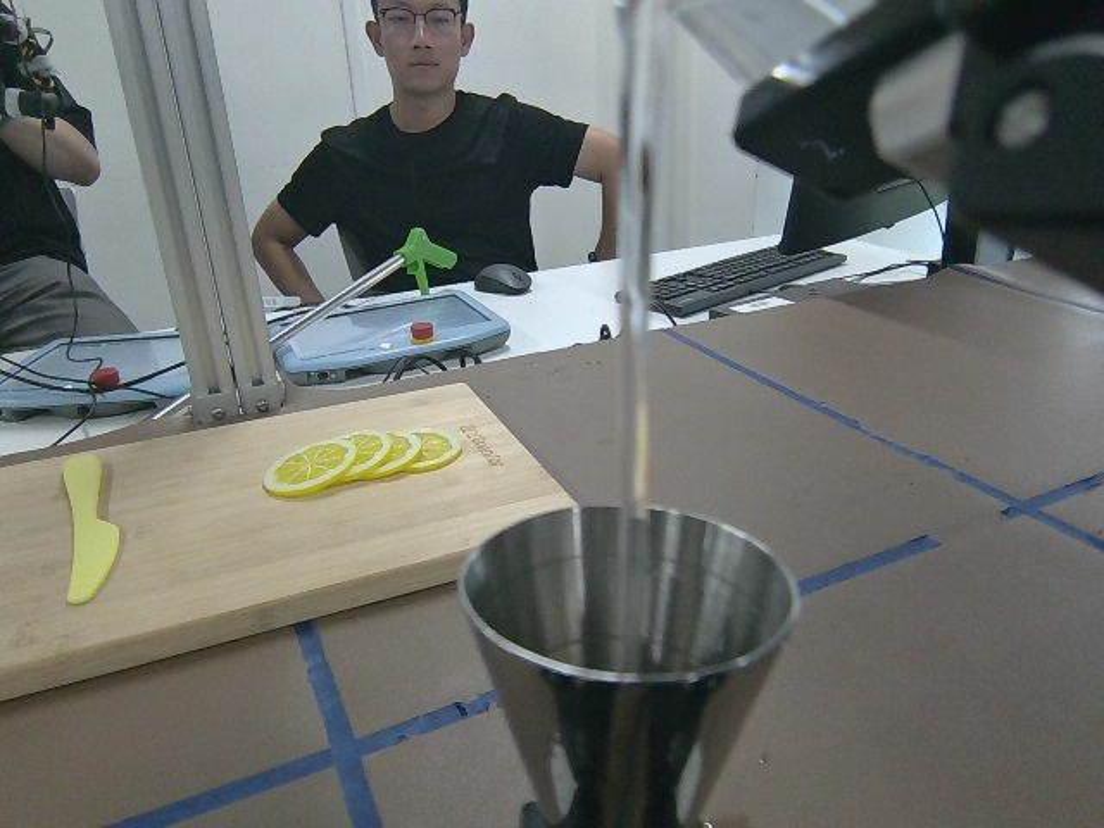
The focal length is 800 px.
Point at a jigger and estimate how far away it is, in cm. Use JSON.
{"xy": [633, 706], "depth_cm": 10.2}
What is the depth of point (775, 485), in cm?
50.6
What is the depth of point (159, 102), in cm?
53.1
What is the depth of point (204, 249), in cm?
57.3
